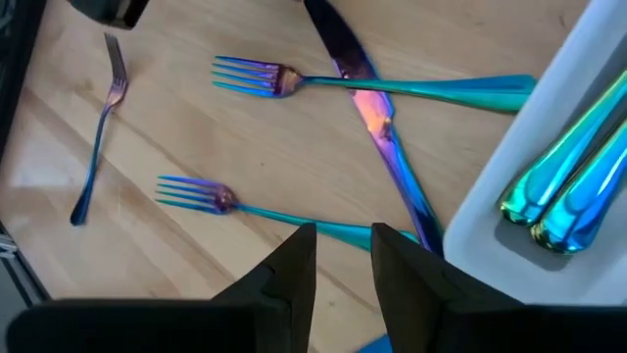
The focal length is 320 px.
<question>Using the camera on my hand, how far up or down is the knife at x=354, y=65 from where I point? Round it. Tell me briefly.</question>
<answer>Estimate: 5 centimetres up.</answer>
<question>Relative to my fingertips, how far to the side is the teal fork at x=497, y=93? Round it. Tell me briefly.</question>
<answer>Probably 8 centimetres right.</answer>
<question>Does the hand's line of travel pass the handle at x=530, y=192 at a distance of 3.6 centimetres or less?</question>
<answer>no</answer>
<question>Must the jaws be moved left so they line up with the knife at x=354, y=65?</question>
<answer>no</answer>
